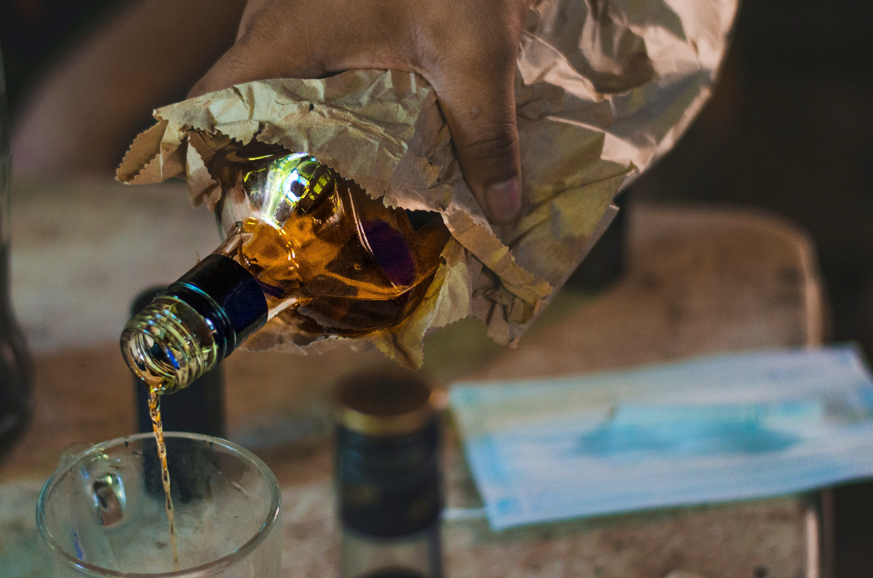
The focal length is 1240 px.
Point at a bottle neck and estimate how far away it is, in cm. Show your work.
Location: (193, 324)
Edges: (133, 371), (252, 277)
Apparent span = √((252 - 133)² + (371 - 277)²) = 152 px
True span ≈ 5.1 cm
Distance from the camera = focal length · true span / apparent span = 1240 · 5.1 / 152 = 41.6 cm
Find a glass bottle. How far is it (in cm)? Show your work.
Location: (286, 266)
Edges: (121, 340), (435, 214)
Apparent span = √((435 - 121)² + (340 - 214)²) = 338 px
True span ≈ 12.2 cm
Distance from the camera = focal length · true span / apparent span = 1240 · 12.2 / 338 = 44.8 cm
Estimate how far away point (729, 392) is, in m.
0.670
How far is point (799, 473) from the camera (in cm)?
60.9
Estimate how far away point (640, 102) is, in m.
0.503
